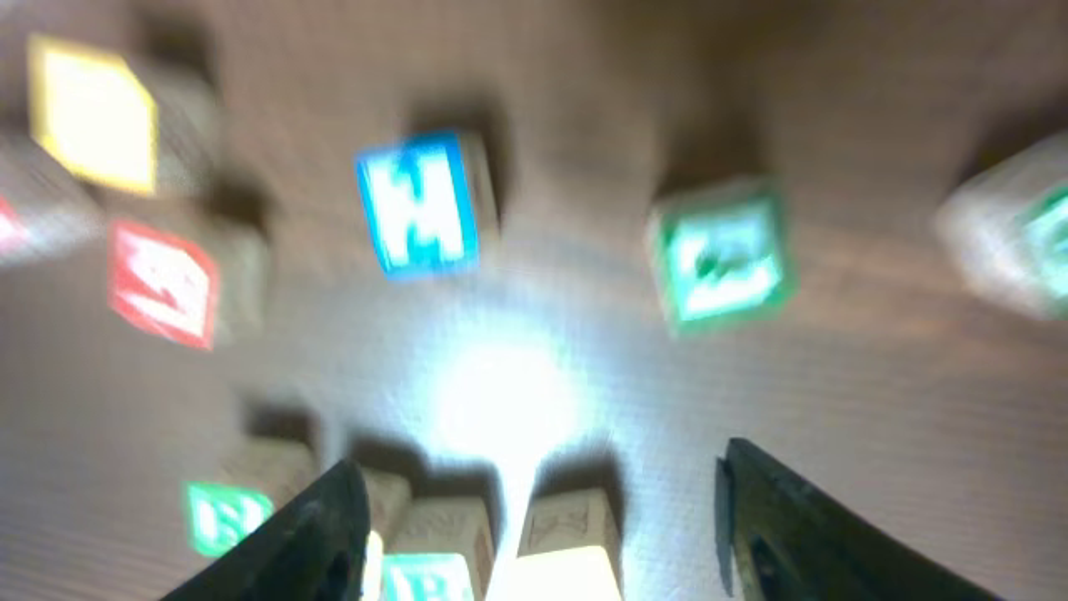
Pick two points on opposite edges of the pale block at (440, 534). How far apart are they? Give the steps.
Actual size ≈ 3.6 cm
Opposite edges: (405, 520), (493, 555)
Size in the image = sqrt((493 - 405)^2 + (555 - 520)^2) = 95 px
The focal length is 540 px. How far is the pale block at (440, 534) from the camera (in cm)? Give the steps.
Distance from the camera = focal length * actual size / size in the image = 540 * 3.6 / 95 = 20.5 cm
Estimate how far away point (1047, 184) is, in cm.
13.5
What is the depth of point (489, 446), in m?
0.20
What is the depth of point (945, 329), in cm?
16.8
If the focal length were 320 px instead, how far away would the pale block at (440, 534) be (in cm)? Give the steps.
Distance from the camera = focal length * actual size / size in the image = 320 * 3.6 / 95 = 12.1 cm
